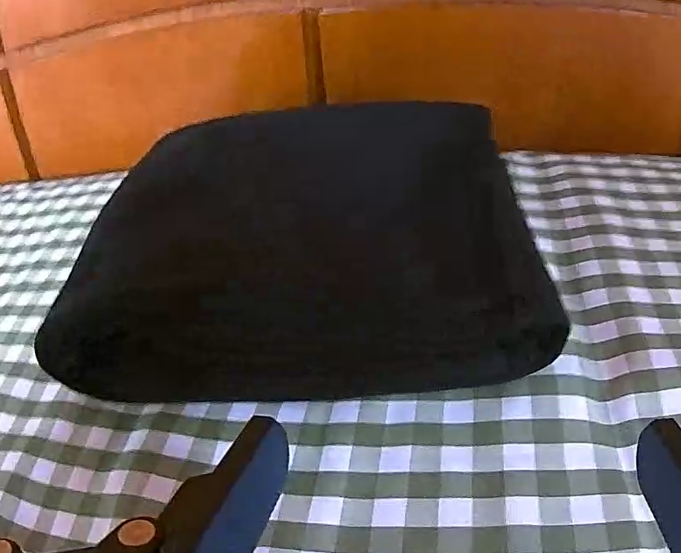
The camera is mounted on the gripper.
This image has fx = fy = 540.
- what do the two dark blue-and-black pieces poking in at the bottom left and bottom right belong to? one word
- Gripper
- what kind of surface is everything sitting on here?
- Green and white checked cloth
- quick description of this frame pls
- A folded black fabric item lies on a green and white checked cloth in front of an orange-brown panelled back, with two gripper fingers at the bottom edge.
- Give me the direct distance from the wooden headboard located at x=510, y=67 to the surface at x=67, y=177. Use cm.
- 52.1 cm
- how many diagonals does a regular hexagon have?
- A regular hexagon has nine diagonals.
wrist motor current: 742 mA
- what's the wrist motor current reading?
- 742 mA
- Determine whether the surface at x=664, y=484 is located at a distance greater than 6 cm from the camera. (Y/N)
- Y
- Who is nearer to the camera, the surface at x=258, y=407 or the wooden headboard located at x=510, y=67?
- the surface at x=258, y=407
